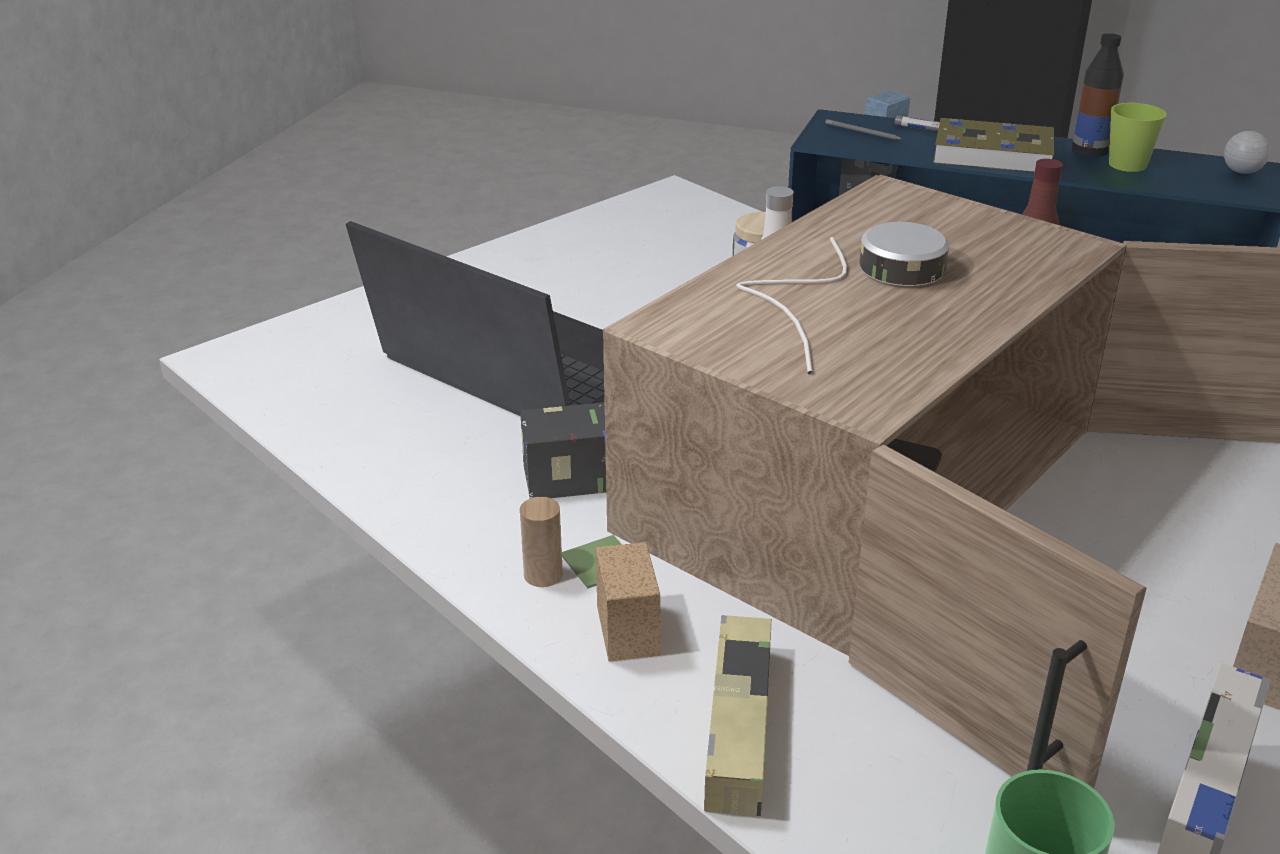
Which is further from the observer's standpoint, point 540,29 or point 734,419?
point 540,29

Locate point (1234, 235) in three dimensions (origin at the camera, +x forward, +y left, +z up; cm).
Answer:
(225.9, -100.1, 32.2)

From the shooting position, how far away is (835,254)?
1367mm

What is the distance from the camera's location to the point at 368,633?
252.7 cm

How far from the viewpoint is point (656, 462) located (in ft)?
4.14

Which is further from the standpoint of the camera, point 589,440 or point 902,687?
point 589,440

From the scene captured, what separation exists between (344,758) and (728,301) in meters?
1.33

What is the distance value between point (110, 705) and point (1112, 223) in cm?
194.5

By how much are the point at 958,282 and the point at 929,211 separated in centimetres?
17.0

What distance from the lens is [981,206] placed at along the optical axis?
1.47m

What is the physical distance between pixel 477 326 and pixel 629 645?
1.493 ft

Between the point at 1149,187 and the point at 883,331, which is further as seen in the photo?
the point at 1149,187

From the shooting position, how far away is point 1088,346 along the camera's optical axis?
57.26 inches

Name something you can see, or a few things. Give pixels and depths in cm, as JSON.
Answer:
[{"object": "cylinder", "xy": [541, 541], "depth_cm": 125.4}]

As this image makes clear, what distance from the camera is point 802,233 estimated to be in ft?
4.63

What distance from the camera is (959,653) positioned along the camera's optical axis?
3.527 feet

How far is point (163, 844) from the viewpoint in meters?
2.11

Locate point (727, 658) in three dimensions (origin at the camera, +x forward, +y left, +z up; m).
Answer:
(1.142, -0.074, -0.197)
